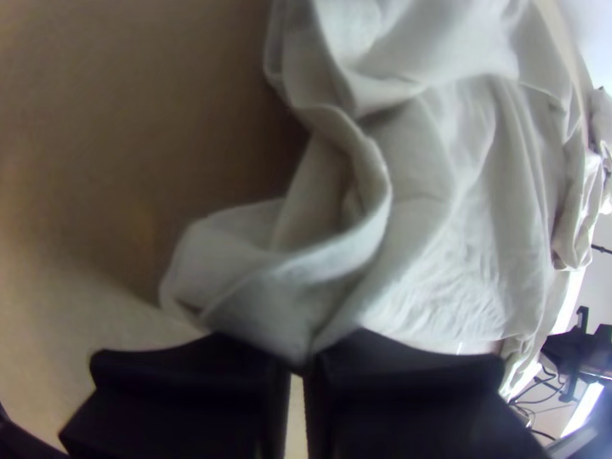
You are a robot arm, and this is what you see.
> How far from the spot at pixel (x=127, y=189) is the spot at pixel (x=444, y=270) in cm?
Approx. 15.8 centimeters.
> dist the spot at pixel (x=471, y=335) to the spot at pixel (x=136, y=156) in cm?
Approx. 24.0 centimeters.
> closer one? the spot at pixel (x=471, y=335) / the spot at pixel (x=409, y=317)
The spot at pixel (x=409, y=317).
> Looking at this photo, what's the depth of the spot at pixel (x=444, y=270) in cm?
Approx. 15.4 centimeters.
